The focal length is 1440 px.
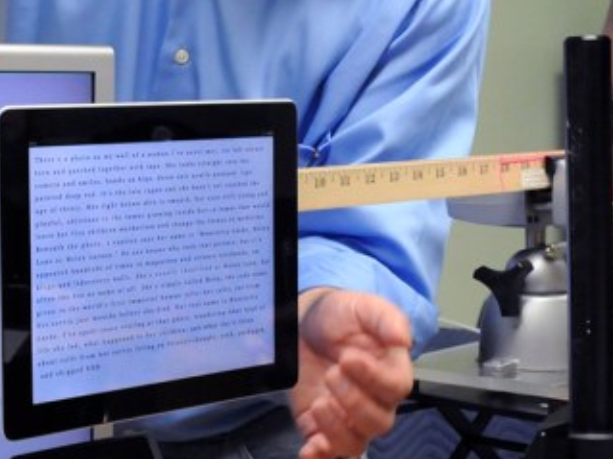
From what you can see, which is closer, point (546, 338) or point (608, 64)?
point (608, 64)

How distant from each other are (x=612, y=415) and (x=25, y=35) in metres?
0.95

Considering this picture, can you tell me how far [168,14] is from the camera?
5.10ft

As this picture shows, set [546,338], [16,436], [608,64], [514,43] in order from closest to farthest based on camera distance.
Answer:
[608,64] → [16,436] → [546,338] → [514,43]

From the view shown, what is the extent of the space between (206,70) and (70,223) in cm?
63

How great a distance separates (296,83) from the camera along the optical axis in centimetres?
153

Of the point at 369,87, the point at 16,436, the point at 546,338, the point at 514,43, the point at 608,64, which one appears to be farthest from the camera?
the point at 514,43

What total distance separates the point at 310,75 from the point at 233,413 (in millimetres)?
367

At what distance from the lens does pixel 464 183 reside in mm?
1256

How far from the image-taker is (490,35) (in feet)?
12.9

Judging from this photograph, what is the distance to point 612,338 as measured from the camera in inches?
31.3

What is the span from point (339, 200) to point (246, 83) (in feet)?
1.20

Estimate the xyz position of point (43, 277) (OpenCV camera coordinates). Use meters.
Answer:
(-0.17, 0.03, 0.94)

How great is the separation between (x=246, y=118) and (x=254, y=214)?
7 centimetres

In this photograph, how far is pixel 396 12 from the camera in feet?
5.06

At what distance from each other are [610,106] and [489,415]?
0.45 m

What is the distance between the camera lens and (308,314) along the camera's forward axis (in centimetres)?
115

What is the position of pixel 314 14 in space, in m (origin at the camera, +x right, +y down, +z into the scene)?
(0.01, -0.23, 1.53)

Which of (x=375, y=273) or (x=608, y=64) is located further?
(x=375, y=273)

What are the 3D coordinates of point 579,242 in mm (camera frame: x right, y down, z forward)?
(150, 7, 785)

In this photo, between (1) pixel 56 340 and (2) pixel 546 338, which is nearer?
(1) pixel 56 340

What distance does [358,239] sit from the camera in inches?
56.3

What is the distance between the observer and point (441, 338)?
2110 mm
